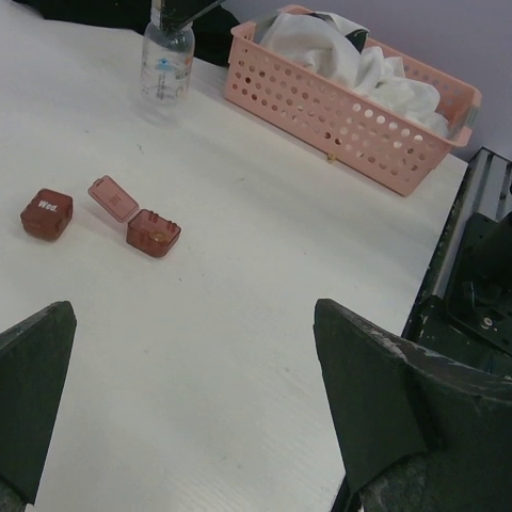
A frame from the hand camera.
The left/right displacement of the open box at <154, 233> relative to the tool tip is 0.03 m to the left.
Straight-line range from the fingertips to the white cloth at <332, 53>: 0.43 m.
The estimated depth of the closed box at <46, 213> from the camera is 0.32 m.
The lateral correction needed for the pink basket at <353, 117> is to the right.
Measured against the claw, the closed box at <46, 213> lies left.
The fingertips would draw even with the open box at <154, 233> after a forward move of 0.15 m.
